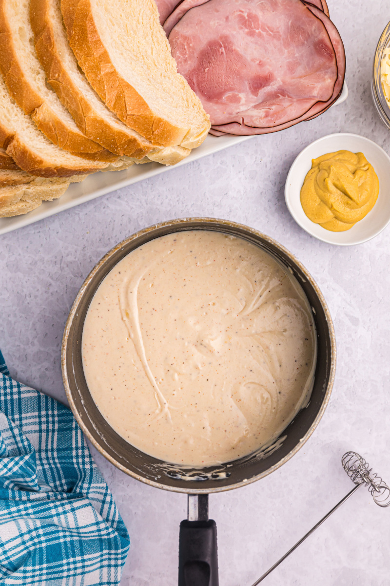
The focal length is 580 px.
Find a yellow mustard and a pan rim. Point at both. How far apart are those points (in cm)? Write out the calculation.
Yellow mustard: pixel (339, 190), depth ≈ 41.8 cm
Pan rim: pixel (205, 223), depth ≈ 37.6 cm
Difference in the image plane ≈ 10.1 cm
Depth difference = 41.8 - 37.6 = 4.2 cm
Total distance = sqrt(difference in the image plane^2 + depth difference^2) = sqrt(10.1^2 + 4.2^2) = 10.9 cm
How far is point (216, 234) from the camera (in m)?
0.400
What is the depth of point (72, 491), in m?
0.443
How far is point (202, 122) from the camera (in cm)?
40.6
